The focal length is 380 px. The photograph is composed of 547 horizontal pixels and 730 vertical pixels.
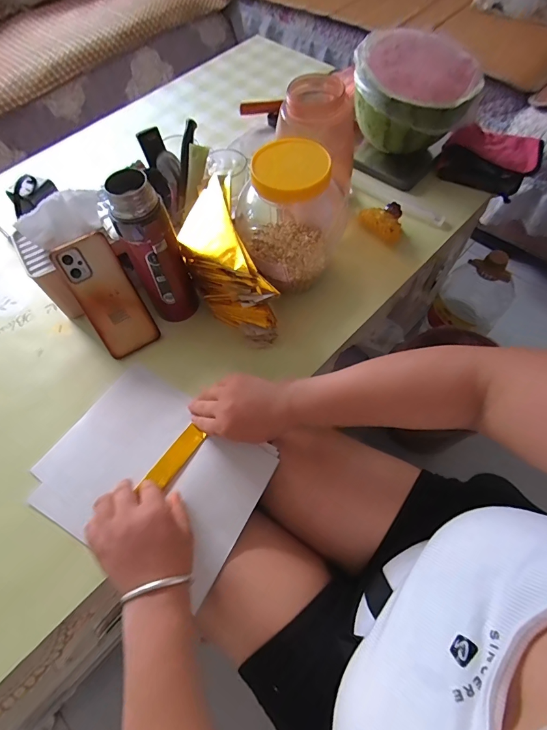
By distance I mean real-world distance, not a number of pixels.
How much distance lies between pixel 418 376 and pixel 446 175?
529 millimetres

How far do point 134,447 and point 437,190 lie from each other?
2.303 ft

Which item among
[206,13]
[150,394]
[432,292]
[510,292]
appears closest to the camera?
[150,394]

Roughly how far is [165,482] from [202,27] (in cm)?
153.7

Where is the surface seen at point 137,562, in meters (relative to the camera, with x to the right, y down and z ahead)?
(-0.126, 0.183, 0.355)

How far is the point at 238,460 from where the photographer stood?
0.482 metres

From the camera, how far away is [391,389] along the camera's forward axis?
392 mm

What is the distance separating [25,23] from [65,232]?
130.5 cm

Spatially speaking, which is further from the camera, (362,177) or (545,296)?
(545,296)

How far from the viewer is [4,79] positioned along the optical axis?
1.073m

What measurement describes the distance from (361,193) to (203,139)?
1.404 ft

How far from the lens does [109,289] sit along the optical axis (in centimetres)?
53.2

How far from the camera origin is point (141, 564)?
0.355 meters

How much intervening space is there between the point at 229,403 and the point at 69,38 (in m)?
1.375

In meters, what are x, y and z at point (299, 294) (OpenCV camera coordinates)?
(0.040, -0.108, 0.586)

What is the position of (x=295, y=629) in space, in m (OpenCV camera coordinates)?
(0.026, 0.311, 0.449)

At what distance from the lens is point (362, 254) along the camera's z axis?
23.38 inches

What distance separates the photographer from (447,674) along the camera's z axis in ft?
0.784

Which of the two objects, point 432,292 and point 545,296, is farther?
point 545,296

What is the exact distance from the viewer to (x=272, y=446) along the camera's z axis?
0.494 m

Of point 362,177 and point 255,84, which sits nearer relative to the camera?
point 362,177

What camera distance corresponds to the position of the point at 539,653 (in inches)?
8.52

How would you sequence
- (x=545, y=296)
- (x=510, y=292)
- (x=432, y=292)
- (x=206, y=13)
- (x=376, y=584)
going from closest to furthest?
(x=376, y=584) → (x=510, y=292) → (x=432, y=292) → (x=545, y=296) → (x=206, y=13)
